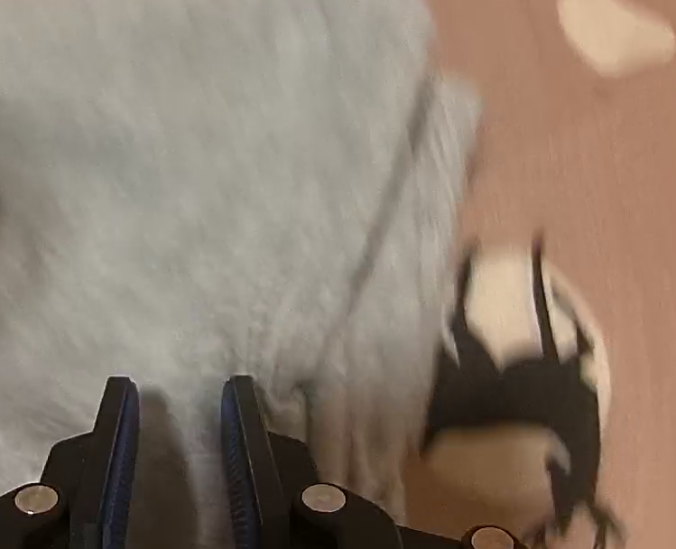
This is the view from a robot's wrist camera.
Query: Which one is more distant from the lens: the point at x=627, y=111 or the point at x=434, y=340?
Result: The point at x=627, y=111.
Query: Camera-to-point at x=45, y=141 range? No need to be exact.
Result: Approx. 135 millimetres.
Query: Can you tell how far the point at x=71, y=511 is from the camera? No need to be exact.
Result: Approx. 70 millimetres.
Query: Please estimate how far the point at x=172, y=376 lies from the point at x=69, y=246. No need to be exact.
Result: Approx. 45 millimetres.
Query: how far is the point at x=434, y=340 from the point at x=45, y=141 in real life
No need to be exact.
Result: Approx. 123 millimetres.
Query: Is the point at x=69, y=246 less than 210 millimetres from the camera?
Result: Yes.
